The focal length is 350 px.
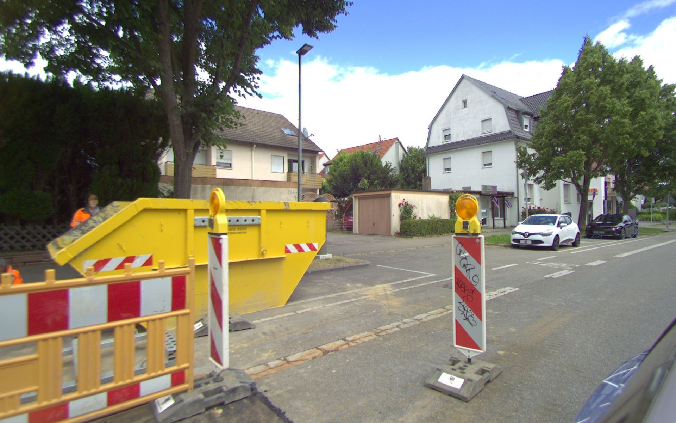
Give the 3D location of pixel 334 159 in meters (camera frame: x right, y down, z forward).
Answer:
(0.11, -4.47, 34.10)

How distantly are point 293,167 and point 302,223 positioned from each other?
1607cm

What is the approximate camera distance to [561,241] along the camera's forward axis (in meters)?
14.3

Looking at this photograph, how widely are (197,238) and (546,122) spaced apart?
26539mm

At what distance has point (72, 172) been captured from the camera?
9.48m

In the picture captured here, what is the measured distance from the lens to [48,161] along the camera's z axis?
28.0 feet

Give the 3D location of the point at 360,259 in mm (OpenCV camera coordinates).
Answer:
(804, 1469, 10313)

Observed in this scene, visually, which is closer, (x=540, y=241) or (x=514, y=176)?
(x=540, y=241)

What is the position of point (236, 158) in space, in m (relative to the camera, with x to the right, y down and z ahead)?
(-6.82, -3.29, 24.53)

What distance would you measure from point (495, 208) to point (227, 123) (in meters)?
23.5

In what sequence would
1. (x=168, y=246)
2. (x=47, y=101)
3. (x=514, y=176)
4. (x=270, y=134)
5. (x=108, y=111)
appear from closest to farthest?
(x=168, y=246) < (x=47, y=101) < (x=108, y=111) < (x=270, y=134) < (x=514, y=176)

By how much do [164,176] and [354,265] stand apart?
16636 millimetres

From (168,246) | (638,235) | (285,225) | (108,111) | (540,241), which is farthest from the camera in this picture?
(638,235)

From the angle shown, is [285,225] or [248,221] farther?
[285,225]

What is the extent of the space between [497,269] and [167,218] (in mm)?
7940

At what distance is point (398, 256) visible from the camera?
11721 mm

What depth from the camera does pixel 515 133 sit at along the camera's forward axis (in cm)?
2914

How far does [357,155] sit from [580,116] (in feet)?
59.5

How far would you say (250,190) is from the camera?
1364 cm

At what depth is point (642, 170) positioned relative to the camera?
2960cm

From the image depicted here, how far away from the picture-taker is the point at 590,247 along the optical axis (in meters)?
14.3

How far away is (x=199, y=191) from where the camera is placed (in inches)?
486

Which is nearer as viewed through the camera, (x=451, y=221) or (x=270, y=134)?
(x=451, y=221)
